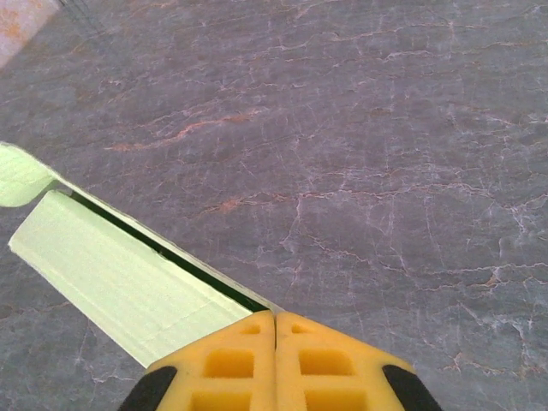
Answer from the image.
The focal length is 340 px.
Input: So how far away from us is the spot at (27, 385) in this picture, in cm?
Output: 25.4 cm
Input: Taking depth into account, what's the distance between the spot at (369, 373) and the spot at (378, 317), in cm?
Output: 15.9 cm
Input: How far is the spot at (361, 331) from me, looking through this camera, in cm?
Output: 20.7 cm
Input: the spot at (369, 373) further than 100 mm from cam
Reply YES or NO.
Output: NO
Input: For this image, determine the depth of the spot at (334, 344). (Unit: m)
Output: 0.072 m
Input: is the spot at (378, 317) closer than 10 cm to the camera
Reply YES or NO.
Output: NO
